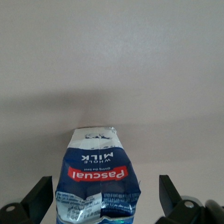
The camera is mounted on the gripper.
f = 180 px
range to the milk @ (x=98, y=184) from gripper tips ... 17 mm
